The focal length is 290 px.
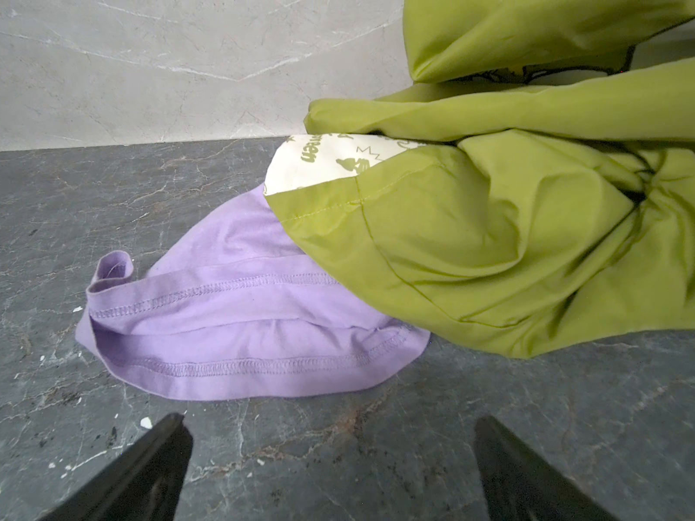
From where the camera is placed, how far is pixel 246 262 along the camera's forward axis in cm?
20.2

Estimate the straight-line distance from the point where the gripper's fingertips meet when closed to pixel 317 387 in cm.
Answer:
8.6

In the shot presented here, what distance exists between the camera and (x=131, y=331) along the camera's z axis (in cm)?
18.6

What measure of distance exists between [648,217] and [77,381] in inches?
14.24

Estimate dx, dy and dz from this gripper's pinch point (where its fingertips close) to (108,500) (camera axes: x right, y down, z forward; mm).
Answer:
(-44, -4, -36)

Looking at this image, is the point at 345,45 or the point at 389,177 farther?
the point at 345,45

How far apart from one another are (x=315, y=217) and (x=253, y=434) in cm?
12.9

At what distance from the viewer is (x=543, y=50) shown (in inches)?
6.62

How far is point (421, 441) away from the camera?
0.161m

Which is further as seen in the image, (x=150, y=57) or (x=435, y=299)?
(x=150, y=57)

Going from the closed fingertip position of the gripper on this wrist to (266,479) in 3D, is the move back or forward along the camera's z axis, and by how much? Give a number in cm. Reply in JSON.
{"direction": "forward", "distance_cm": 5.7}

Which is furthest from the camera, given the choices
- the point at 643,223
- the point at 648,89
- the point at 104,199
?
the point at 104,199

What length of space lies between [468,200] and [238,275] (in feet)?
0.513

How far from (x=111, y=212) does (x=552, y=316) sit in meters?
0.405

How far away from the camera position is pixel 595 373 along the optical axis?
0.598 ft

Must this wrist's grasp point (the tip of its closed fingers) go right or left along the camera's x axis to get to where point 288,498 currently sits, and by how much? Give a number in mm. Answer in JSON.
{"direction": "left", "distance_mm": 24}

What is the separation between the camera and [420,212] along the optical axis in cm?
17.8

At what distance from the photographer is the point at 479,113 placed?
0.569 feet

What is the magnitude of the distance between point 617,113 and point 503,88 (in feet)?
0.204

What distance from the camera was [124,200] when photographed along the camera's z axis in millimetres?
314

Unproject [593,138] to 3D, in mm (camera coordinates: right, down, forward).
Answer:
(129, -60, 161)

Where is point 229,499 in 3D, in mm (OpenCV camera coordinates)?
(-61, 115, 146)

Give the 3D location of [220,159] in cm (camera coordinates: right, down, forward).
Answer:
(-16.2, -12.0, 36.1)

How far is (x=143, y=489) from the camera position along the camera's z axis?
0.068 m

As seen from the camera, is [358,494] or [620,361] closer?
[358,494]

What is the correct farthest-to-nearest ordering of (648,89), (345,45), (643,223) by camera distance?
(345,45), (643,223), (648,89)

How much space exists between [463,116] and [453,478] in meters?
0.187
